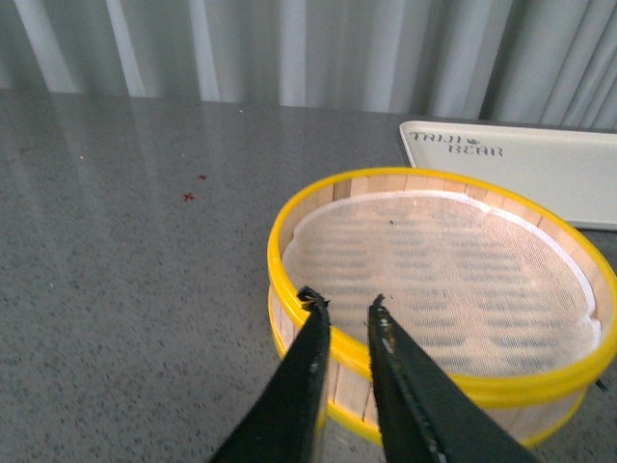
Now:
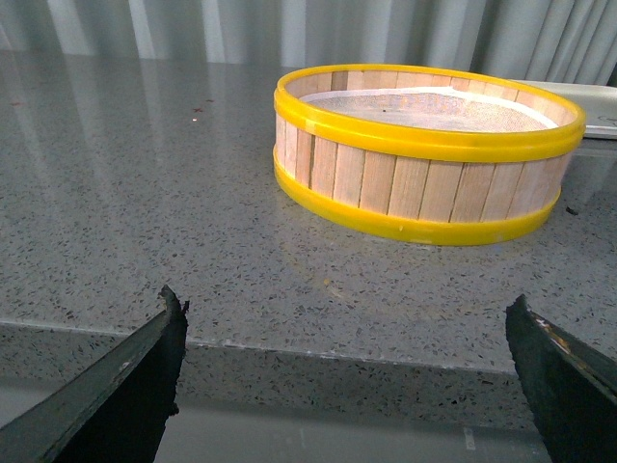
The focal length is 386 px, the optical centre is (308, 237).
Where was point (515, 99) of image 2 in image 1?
[538, 224]
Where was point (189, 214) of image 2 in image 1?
[174, 411]
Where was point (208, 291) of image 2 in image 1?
out of view
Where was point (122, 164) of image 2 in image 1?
[103, 310]
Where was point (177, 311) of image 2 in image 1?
on the gripper
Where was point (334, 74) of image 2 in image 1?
[335, 185]
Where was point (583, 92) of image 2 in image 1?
[603, 141]
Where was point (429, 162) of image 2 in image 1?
hidden
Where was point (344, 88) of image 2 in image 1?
[347, 195]
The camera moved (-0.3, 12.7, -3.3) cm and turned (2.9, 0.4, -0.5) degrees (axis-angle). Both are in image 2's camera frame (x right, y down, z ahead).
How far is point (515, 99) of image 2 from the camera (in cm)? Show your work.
Match in image 1: (538, 224)
Lens distortion: small
Without the rotation = (538, 224) rotated by (-2.9, -0.4, 0.5) degrees = (534, 246)
Parallax in y = 246 - 99 = 147 px
Pixels from centre = 246 - 237 = 9 px
Depth = (focal length * move down - pixels from centre * move ahead) / parallax = (386 * 12.7 - 9 * (-3.3)) / 147 = (4902.2 - (-29.7)) / 147 = 4931.9 / 147 = 33.6 cm
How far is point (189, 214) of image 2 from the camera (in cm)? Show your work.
Match in image 1: (174, 411)
Lens distortion: small
Without the rotation = (174, 411) rotated by (-2.9, -0.4, 0.5) degrees = (166, 434)
Parallax in y = 434 - 214 = 220 px
Pixels from centre = 434 - 237 = 197 px
Depth = (focal length * move down - pixels from centre * move ahead) / parallax = (386 * 12.7 - 197 * (-3.3)) / 220 = (4902.2 - (-650.1)) / 220 = 5552.3 / 220 = 25.2 cm
